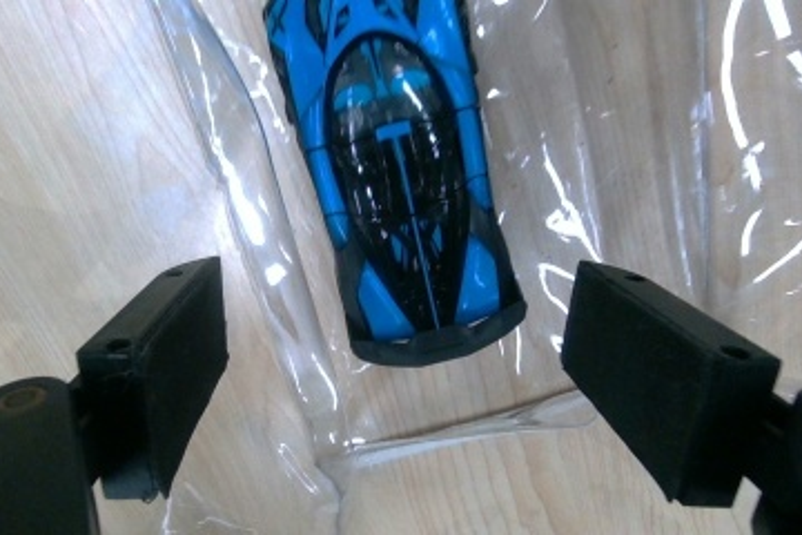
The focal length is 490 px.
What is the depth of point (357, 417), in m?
0.237
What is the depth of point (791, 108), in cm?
19.8
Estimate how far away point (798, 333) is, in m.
0.234
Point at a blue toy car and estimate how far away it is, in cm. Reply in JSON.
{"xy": [373, 56], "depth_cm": 16.0}
